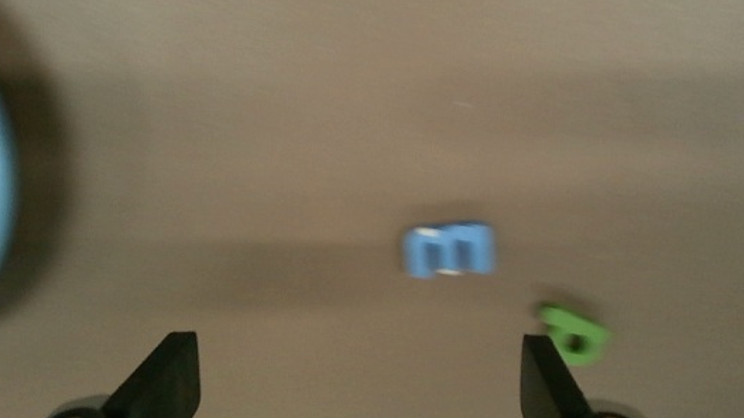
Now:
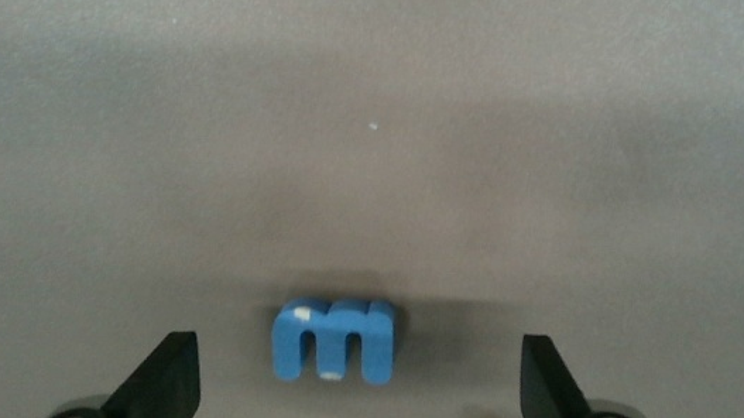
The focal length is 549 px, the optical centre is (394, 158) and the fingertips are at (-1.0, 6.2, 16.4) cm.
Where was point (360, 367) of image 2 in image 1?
[472, 263]
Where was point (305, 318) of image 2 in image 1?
[427, 234]
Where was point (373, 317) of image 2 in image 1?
[477, 228]
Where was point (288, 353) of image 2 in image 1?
[417, 260]
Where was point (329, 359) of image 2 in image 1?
[448, 260]
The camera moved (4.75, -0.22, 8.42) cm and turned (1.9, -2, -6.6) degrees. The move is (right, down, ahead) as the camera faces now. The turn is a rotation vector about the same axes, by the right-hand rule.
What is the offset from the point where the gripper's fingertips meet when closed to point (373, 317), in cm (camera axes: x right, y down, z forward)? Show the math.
In image 1: (477, 228)
Lens distortion: small
Corrected for the turn = (477, 228) rotated by (-1.9, 2, 6.6) degrees = (487, 257)
Disparity in x = 487 - 373 = 114 px
Pixels from centre = 487 - 394 = 93 px
Depth = (focal length * move right - pixels from centre * move ahead) / disparity = (549 * 4.75 - 93 * 8.42) / 114 = (2607.75 - 783.06) / 114 = 1824.69 / 114 = 16.0 cm
Right of the camera = (x - centre x) * depth / focal length = (373 - 394) * 16.0 / 549 = -0.6 cm
Down from the camera = (y - centre y) * depth / focal length = (317 - 158) * 16.0 / 549 = 4.6 cm
From the fingertips = (right, down, depth) - fingertips = (-0.6, 4.6, 16.0) - (-1.0, 6.2, 16.4) = (0.4, -1.6, -0.4) cm
Would closing now pinch that exact spot? maybe
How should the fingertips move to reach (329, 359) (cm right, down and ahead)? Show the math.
In image 1: (448, 260)
Lens distortion: small
Corrected for the turn = (448, 260) rotated by (-1.9, 2, 6.6) degrees = (455, 286)
Disparity in x = 455 - 329 = 126 px
Pixels from centre = 455 - 394 = 61 px
Depth = (focal length * move right - pixels from centre * move ahead) / disparity = (549 * 4.75 - 61 * 8.42) / 126 = (2607.75 - 513.62) / 126 = 2094.13 / 126 = 16.6 cm
Right of the camera = (x - centre x) * depth / focal length = (329 - 394) * 16.6 / 549 = -2.0 cm
Down from the camera = (y - centre y) * depth / focal length = (359 - 158) * 16.6 / 549 = 6.1 cm
From the fingertips = (right, down, depth) - fingertips = (-2.0, 6.1, 16.6) - (-1.0, 6.2, 16.4) = (-1.0, -0.1, 0.2) cm
Would closing now pinch that exact spot? yes
